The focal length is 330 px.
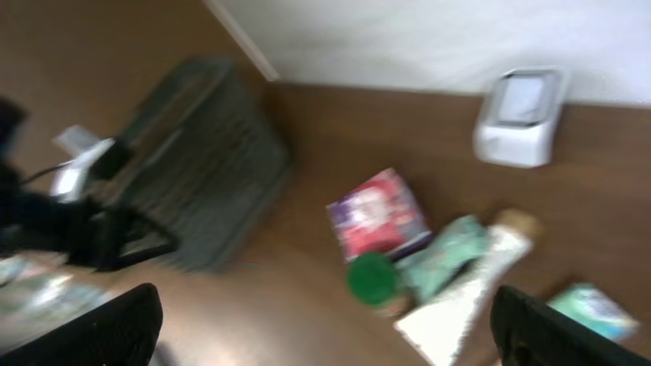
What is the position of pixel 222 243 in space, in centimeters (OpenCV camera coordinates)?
(-21.2, 13.1, 69.8)

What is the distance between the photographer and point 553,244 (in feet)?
1.370

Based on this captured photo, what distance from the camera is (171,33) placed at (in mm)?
865

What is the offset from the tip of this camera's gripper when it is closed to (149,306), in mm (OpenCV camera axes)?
(-47, -1, -5)

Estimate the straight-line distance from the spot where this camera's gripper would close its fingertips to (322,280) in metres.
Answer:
0.488

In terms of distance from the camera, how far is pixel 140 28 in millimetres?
811

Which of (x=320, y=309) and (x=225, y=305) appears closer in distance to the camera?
(x=320, y=309)

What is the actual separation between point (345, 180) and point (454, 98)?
0.892 feet

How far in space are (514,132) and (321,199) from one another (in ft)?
1.189

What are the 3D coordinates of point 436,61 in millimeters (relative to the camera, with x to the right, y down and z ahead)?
(217, -229, 624)

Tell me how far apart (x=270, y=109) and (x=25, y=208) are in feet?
2.595

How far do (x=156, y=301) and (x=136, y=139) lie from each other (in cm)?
77.8

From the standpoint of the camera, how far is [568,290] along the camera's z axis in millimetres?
382

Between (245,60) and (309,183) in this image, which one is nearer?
(309,183)

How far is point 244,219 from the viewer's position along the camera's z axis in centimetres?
72.0

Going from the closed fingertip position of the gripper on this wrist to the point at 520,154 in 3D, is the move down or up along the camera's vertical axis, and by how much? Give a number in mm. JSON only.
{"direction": "up", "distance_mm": 76}

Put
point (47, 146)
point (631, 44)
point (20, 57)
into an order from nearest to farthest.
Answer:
point (631, 44) → point (20, 57) → point (47, 146)

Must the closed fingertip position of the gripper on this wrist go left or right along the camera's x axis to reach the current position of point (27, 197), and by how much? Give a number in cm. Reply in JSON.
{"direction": "left", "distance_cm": 26.3}

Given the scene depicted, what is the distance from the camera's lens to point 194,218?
2.054 feet

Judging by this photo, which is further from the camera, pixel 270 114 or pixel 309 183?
pixel 270 114

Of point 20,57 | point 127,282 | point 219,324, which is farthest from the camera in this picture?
point 127,282

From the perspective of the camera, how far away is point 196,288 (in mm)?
716

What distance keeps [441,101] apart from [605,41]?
273mm

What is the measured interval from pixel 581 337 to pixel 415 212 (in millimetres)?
432

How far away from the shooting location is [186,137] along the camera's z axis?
1.823 feet

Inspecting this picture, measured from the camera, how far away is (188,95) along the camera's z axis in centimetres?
79.7

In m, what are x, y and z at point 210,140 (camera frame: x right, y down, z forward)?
(-0.202, -0.074, 0.592)
